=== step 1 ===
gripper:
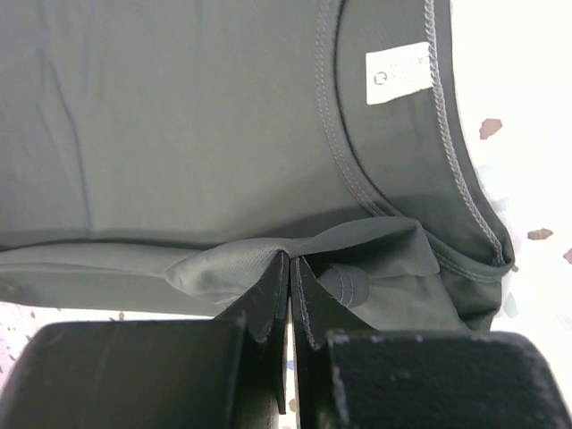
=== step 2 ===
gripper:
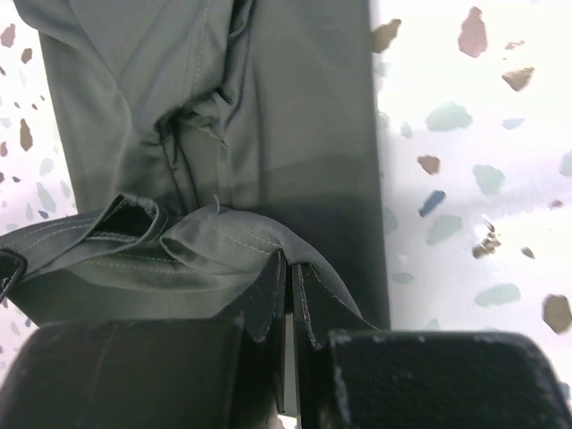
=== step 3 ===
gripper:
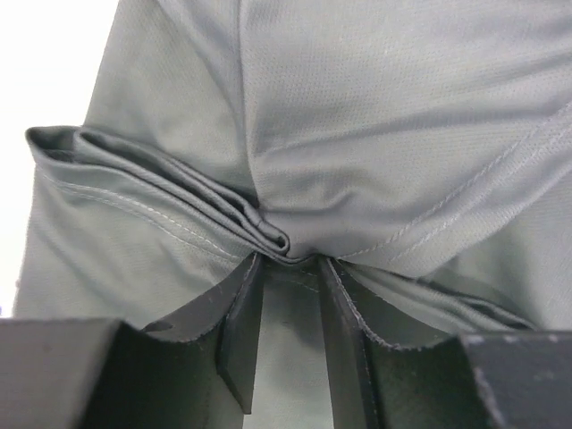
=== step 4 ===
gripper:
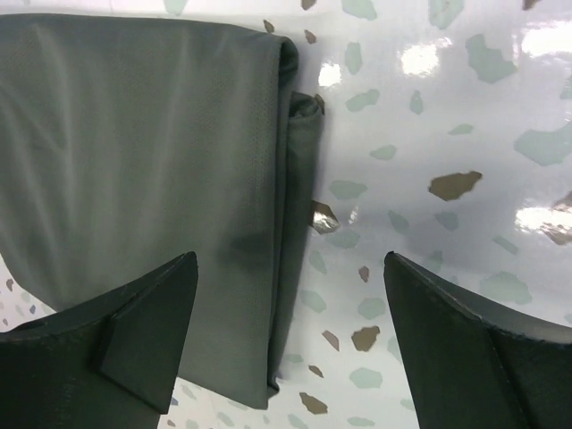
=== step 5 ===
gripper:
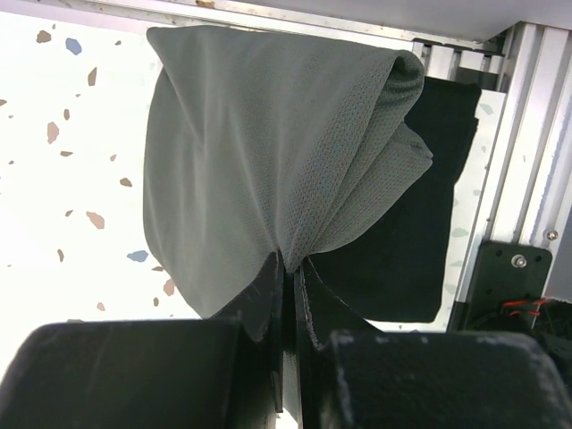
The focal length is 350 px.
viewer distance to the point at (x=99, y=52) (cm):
31.5
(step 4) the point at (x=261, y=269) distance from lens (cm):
17.2
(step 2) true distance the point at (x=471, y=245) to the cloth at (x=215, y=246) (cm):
12.7
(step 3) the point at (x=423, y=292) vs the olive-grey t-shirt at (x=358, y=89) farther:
point at (x=423, y=292)
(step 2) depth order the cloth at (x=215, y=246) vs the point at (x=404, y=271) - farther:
point at (x=404, y=271)
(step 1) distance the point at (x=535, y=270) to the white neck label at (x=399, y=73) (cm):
12.1
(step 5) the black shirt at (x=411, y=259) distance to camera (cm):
32.3
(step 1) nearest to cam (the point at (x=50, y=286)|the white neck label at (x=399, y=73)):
white neck label at (x=399, y=73)
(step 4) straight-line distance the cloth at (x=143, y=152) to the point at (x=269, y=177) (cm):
8.1
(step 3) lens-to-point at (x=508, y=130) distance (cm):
12.0
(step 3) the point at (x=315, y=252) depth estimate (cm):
14.3
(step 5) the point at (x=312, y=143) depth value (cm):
12.0
